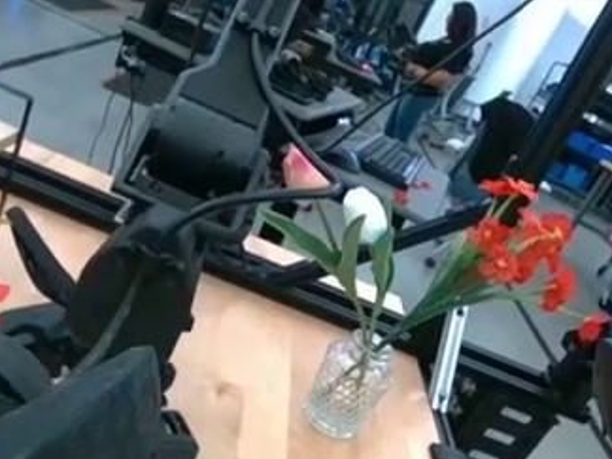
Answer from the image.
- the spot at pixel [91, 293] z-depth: 30.0 centimeters.
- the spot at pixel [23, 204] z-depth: 74.2 centimeters.
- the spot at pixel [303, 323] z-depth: 77.7 centimeters.
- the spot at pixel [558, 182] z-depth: 495.2 centimeters.
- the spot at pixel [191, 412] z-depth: 54.3 centimeters.
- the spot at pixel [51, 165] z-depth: 86.0 centimeters.
